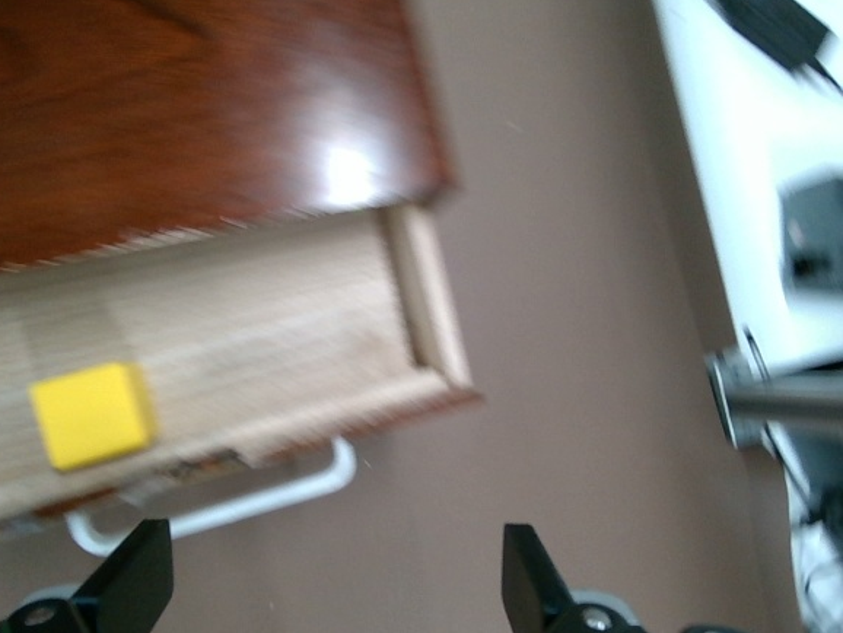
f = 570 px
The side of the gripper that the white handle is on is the left.
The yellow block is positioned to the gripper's left.
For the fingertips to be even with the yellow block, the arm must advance 16.1 centimetres.
